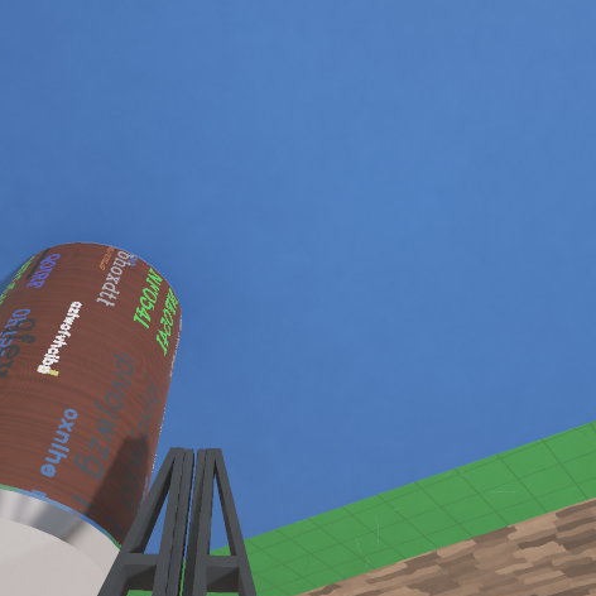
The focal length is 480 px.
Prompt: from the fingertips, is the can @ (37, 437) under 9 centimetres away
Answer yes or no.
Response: yes

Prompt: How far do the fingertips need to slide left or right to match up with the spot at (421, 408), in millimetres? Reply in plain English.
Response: To be in line with the spot at (421, 408), the fingertips should slide 101 millimetres to the right.

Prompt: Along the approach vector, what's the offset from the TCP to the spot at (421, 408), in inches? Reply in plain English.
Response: Ignoring sideways offset, the spot at (421, 408) is ahead of the fingertips along the tool axis by 3.8 inches.

